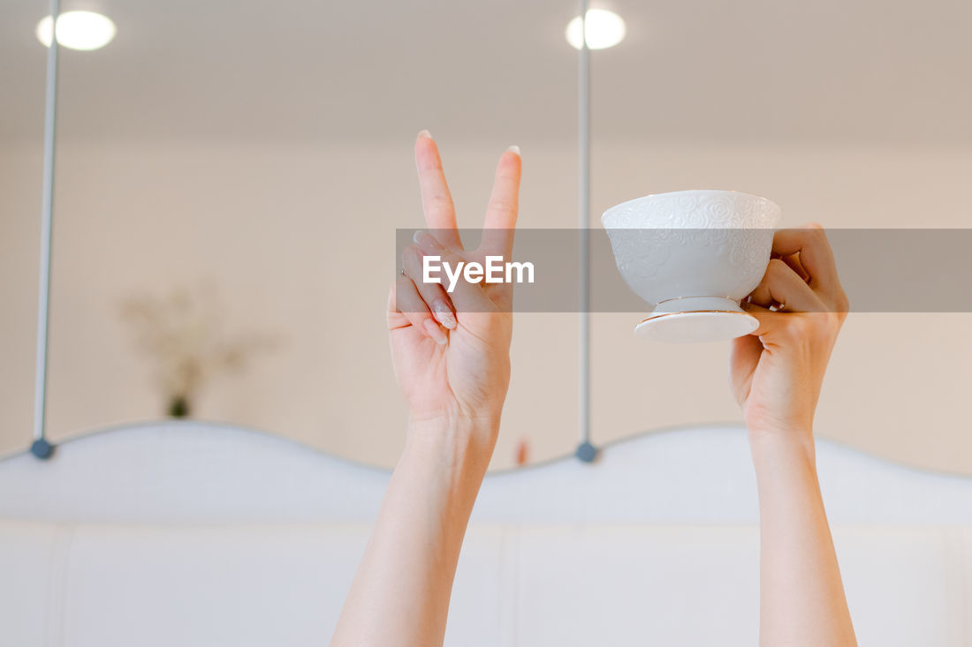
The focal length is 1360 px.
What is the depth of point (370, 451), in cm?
123.0
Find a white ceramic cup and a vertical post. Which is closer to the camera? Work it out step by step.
White ceramic cup: at (694, 257), depth ≈ 84.6 cm
Vertical post: at (45, 212), depth ≈ 126.6 cm
Compare the depths: 84.6 < 126.6
Closer to the camera: white ceramic cup
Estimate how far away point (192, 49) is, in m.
1.30
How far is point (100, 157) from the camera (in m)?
1.27
